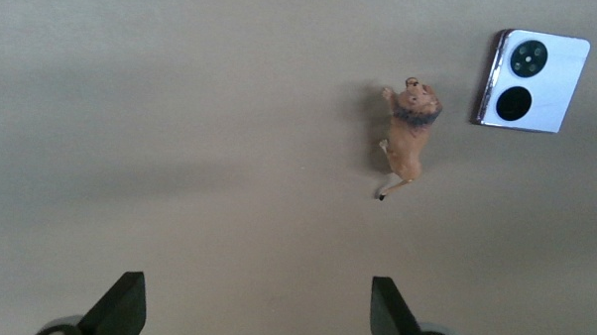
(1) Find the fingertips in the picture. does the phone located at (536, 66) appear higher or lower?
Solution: The phone located at (536, 66) is higher in the picture.
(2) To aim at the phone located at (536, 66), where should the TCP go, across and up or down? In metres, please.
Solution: Move 0.227 m right and 0.121 m up to align with the phone located at (536, 66).
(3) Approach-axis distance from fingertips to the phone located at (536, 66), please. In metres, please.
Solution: Something like 0.174 m.
